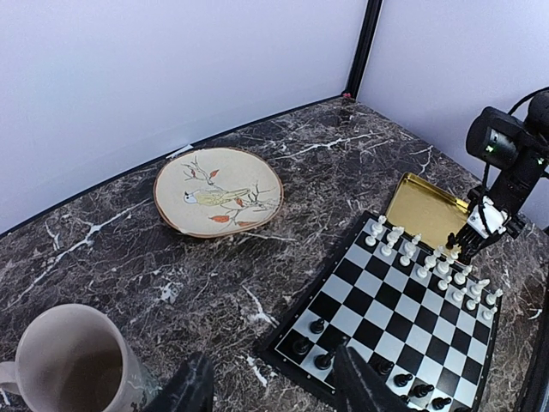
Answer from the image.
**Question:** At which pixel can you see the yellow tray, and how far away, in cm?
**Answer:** x=425, y=207, 49.9 cm

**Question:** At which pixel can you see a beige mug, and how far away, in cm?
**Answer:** x=73, y=365, 19.8 cm

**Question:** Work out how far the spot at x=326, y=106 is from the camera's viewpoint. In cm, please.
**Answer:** 73.9 cm

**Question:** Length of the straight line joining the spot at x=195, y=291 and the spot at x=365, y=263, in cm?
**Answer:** 22.9 cm

